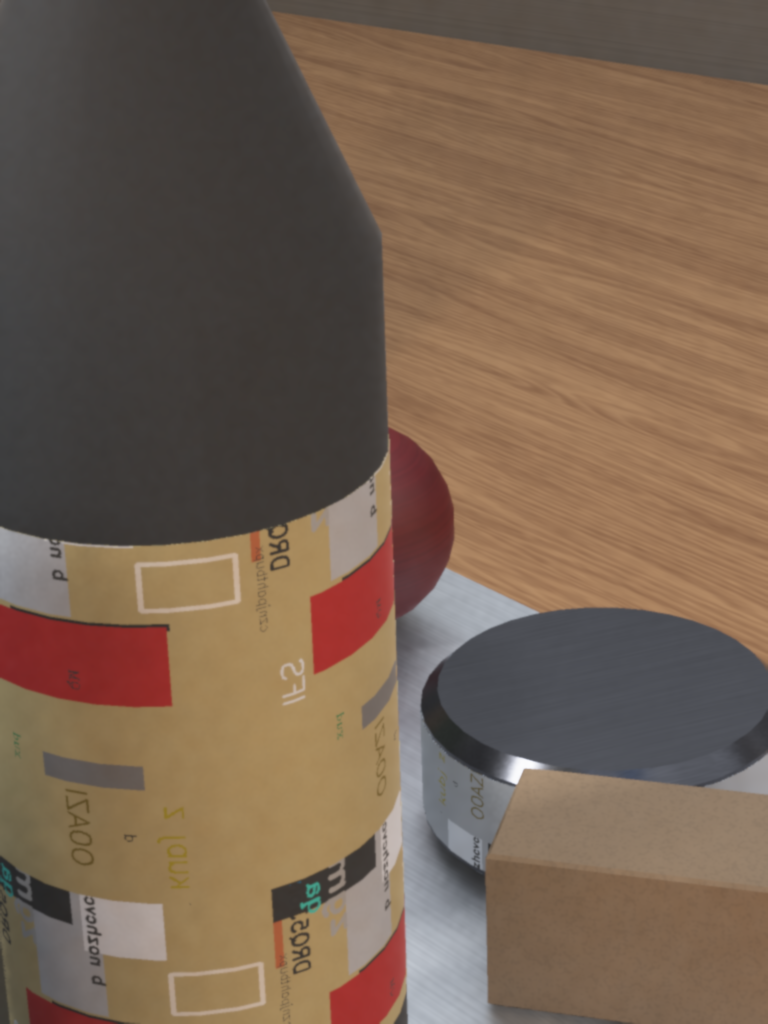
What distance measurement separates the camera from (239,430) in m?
0.388

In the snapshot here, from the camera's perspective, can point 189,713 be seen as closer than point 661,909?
Yes

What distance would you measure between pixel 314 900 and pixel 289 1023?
24 millimetres

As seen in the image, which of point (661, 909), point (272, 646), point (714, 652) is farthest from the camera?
point (714, 652)

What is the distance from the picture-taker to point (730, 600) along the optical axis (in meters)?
2.449

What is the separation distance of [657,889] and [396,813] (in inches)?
3.22

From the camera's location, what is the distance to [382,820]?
0.441 metres

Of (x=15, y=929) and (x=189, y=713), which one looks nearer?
(x=189, y=713)

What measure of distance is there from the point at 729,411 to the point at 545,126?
114.7 centimetres

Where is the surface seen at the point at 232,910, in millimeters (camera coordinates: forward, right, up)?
(423, -25, -67)

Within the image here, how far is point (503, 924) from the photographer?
521 mm

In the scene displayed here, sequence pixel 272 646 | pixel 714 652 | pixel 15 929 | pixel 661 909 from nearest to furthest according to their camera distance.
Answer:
pixel 272 646 < pixel 15 929 < pixel 661 909 < pixel 714 652

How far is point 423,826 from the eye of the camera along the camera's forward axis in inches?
23.44

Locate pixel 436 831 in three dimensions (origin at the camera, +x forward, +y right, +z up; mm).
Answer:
(582, 12, -74)

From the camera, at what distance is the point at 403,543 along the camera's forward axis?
65.6 cm

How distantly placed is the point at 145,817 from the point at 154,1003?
0.037 m

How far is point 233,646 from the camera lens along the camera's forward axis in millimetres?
403

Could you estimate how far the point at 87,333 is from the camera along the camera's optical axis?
1.242 feet

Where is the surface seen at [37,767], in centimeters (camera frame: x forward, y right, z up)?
(41.8, -5.7, -4.2)

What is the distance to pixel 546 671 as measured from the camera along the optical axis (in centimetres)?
59.0

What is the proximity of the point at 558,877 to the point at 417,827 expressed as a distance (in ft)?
0.285

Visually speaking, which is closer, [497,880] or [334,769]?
[334,769]

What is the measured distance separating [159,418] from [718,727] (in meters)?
0.219
